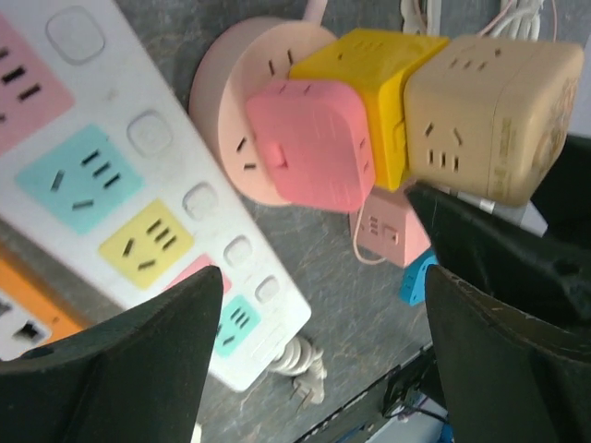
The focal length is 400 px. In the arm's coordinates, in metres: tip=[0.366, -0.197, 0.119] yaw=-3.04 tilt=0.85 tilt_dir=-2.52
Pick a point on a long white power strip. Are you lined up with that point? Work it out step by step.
Long white power strip: at (66, 143)
Spot straight below the gripper: (211, 206)
Gap right in the image ≈ -0.053 m
Gap up in the image ≈ 0.046 m
Image right, in the arm's axes = (cos(yaw), sin(yaw)) = (cos(-3.04), sin(-3.04)) = (-0.995, -0.101)
Image up, in the arm's axes = (-sin(yaw), cos(yaw)) = (0.101, -0.995)
Move = gap right × image right + gap up × image up = -0.053 × (-0.995, -0.101) + 0.046 × (0.101, -0.995) = (0.057, -0.040) m
Target = tip + move = (0.366, -0.197) + (0.057, -0.040) = (0.423, -0.237) m
Length of the move = √(0.057² + (-0.040)²) = 0.070 m
Lined up (within 0.02 m)? 0.070 ≥ 0.02, so no
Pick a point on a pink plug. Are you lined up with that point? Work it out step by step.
Pink plug: at (307, 114)
Spot straight below the gripper: (211, 206)
Gap right in the image ≈ 0.034 m
Gap up in the image ≈ 0.046 m
Image right, in the arm's axes = (cos(yaw), sin(yaw)) = (cos(-3.04), sin(-3.04)) = (-0.995, -0.101)
Image up, in the arm's axes = (-sin(yaw), cos(yaw)) = (0.101, -0.995)
Move = gap right × image right + gap up × image up = 0.034 × (-0.995, -0.101) + 0.046 × (0.101, -0.995) = (-0.029, -0.049) m
Target = tip + move = (0.366, -0.197) + (-0.029, -0.049) = (0.337, -0.246) m
Length of the move = √((-0.029)² + (-0.049)²) = 0.057 m
Lined up (within 0.02 m)? 0.057 ≥ 0.02, so no
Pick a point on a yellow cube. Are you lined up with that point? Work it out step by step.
Yellow cube: at (373, 57)
Spot straight below the gripper: (211, 206)
Gap right in the image ≈ 0.072 m
Gap up in the image ≈ 0.066 m
Image right, in the arm's axes = (cos(yaw), sin(yaw)) = (cos(-3.04), sin(-3.04)) = (-0.995, -0.101)
Image up, in the arm's axes = (-sin(yaw), cos(yaw)) = (0.101, -0.995)
Move = gap right × image right + gap up × image up = 0.072 × (-0.995, -0.101) + 0.066 × (0.101, -0.995) = (-0.065, -0.073) m
Target = tip + move = (0.366, -0.197) + (-0.065, -0.073) = (0.301, -0.270) m
Length of the move = √((-0.065)² + (-0.073)²) = 0.098 m
Lined up (within 0.02 m)? 0.098 ≥ 0.02, so no
